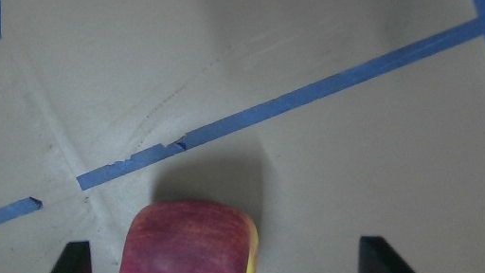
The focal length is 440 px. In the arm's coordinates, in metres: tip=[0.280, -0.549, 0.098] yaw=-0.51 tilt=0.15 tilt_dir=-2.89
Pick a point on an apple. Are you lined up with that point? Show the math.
Apple: pixel (190, 250)
Going straight down, the gripper lands at: (228, 155)
Gap right in the image: about -0.018 m
Gap up in the image: about -0.032 m
Image right, in the arm's axes = (cos(yaw), sin(yaw)) = (cos(-0.51), sin(-0.51)) = (0.873, -0.488)
Image up, in the arm's axes = (-sin(yaw), cos(yaw)) = (0.488, 0.873)
Move = gap right * image right + gap up * image up = -0.018 * (0.873, -0.488) + (-0.032) * (0.488, 0.873) = (-0.031, -0.019) m
New position = tip + move = (0.280, -0.549) + (-0.031, -0.019) = (0.249, -0.568) m
Distance to move = sqrt((-0.031)^2 + (-0.019)^2) = 0.036 m
Lined up (within 0.02 m)? 0.036 >= 0.02, so no
